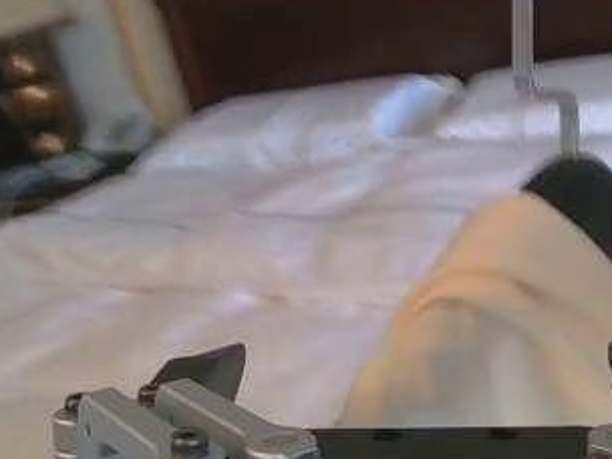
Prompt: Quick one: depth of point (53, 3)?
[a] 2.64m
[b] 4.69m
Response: [a]

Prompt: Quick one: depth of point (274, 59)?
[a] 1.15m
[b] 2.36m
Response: [b]

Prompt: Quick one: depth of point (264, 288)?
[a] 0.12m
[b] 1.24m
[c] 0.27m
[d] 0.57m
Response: [b]

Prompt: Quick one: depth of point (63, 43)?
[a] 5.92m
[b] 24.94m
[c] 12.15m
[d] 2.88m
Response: [d]

